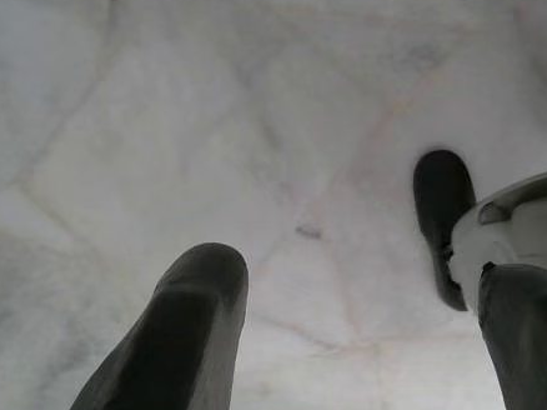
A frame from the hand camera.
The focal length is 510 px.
estimated 3D distance, the spot at 420,404 to the spot at 425,209 (cm):
25
the spot at 540,28 depth (cm):
58
the spot at 45,288 distance from viewpoint (cm):
70
depth reading for the spot at 420,404 (cm):
63
range to the spot at 425,209 (cm):
60
